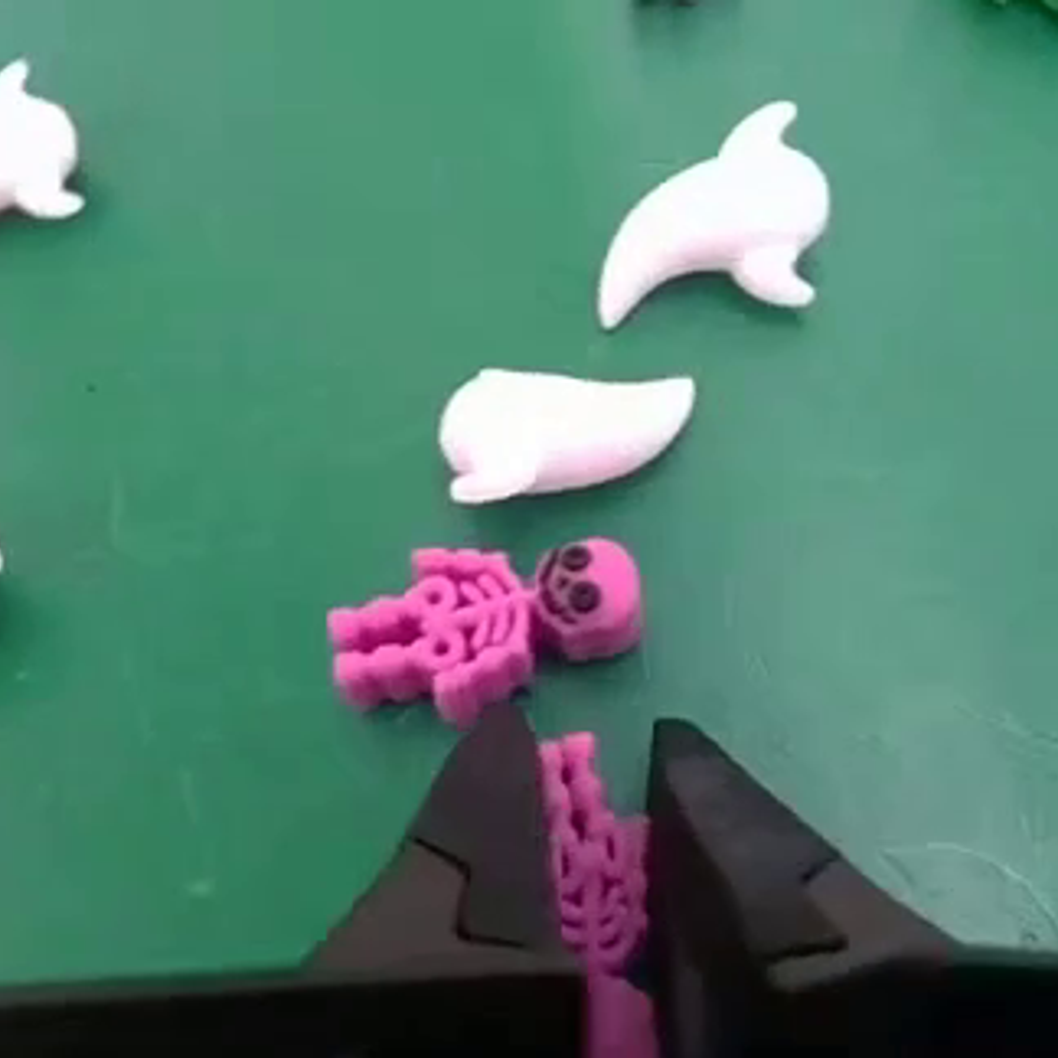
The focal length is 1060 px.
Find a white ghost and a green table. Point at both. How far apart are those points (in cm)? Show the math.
White ghost: at (560, 426), depth ≈ 11.7 cm
Green table: at (1007, 589), depth ≈ 10.6 cm
Difference in the image plane ≈ 4.8 cm
Depth difference = 11.7 - 10.6 = 1.1 cm
Distance = sqrt(difference in the image plane^2 + depth difference^2) = sqrt(4.8^2 + 1.1^2) = 4.9 cm
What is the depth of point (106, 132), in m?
0.16
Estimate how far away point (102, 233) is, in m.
0.15
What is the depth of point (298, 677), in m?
0.12
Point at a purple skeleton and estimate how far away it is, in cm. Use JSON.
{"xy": [579, 857], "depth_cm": 10.0}
